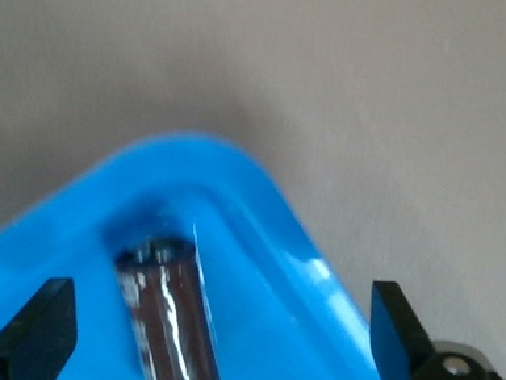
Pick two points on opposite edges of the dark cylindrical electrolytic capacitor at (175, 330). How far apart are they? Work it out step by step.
Physical size ≈ 2.4 cm
Edge pixels: (136, 338), (208, 325)
Apparent size = √((208 − 136)² + (338 − 325)²) = 73 px
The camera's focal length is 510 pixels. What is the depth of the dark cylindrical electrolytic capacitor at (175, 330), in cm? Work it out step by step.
Depth = focal length × physical size / apparent size = 510 × 2.4 / 73 = 16.8 cm
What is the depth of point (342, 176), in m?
0.204
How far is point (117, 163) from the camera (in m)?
0.158
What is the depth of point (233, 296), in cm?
20.1
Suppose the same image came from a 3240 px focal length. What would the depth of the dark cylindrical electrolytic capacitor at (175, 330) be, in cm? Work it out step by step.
Depth = focal length × physical size / apparent size = 3240 × 2.4 / 73 = 106.5 cm
